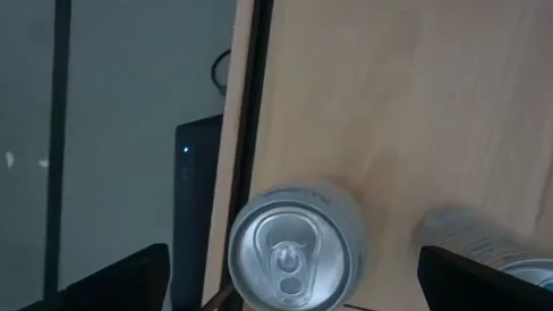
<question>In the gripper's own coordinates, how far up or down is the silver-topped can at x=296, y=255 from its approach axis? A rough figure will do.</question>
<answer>The gripper should go 0.02 metres down.</answer>
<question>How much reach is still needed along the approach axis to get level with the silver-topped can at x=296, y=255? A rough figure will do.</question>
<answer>Something like 0.05 metres.</answer>
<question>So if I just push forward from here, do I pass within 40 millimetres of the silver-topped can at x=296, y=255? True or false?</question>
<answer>True</answer>
